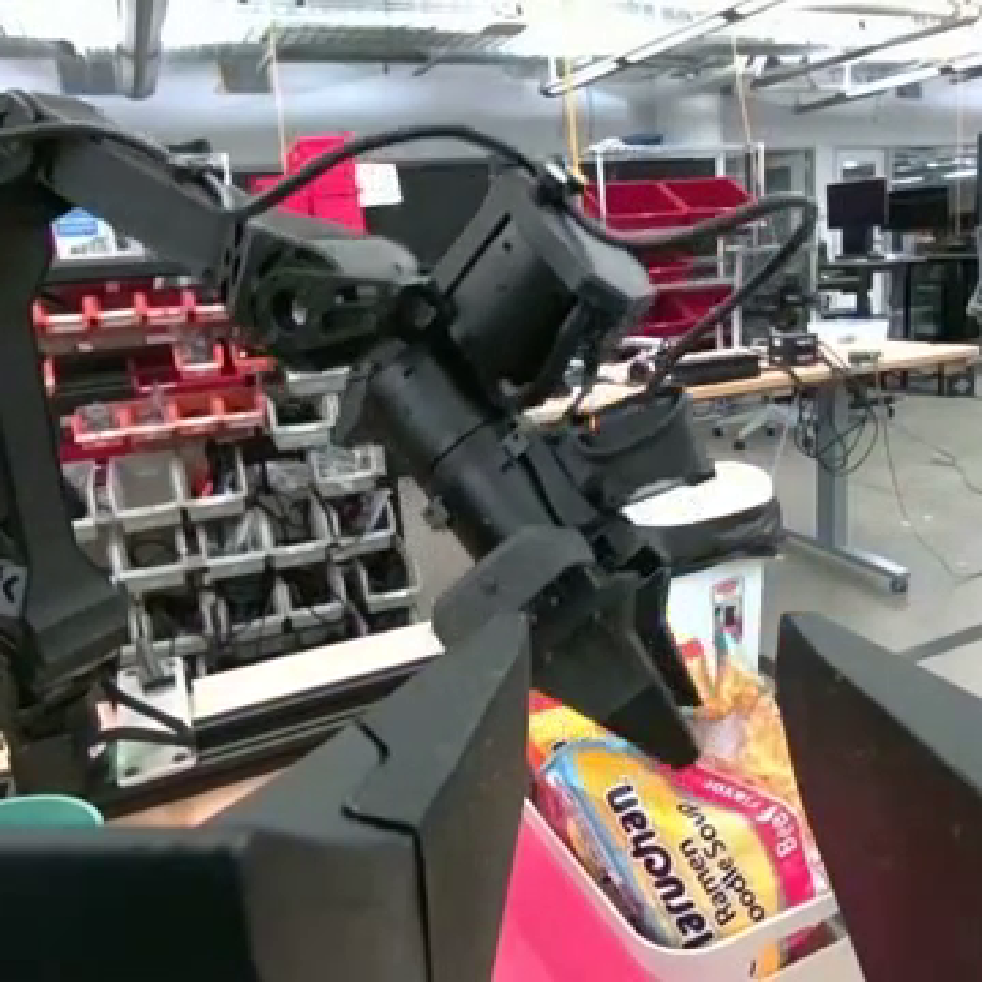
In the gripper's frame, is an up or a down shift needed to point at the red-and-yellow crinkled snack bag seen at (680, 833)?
down

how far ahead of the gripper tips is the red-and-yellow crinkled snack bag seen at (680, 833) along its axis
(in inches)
7 inches

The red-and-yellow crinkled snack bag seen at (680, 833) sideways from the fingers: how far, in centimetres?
4 centimetres to the right

